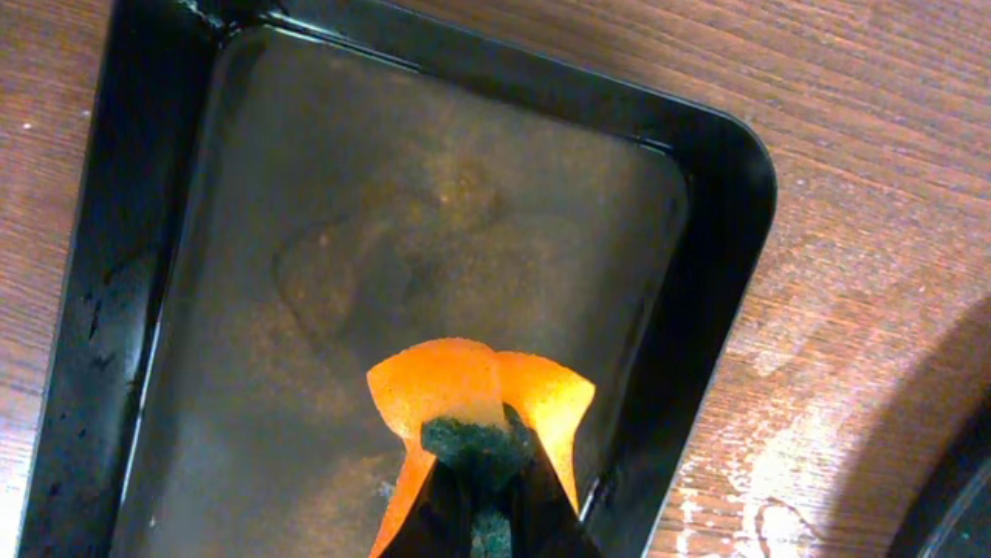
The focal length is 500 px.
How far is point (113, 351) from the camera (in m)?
0.16
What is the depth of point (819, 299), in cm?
19.4
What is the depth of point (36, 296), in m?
0.18
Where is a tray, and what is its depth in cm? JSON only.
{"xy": [377, 185], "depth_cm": 17.7}
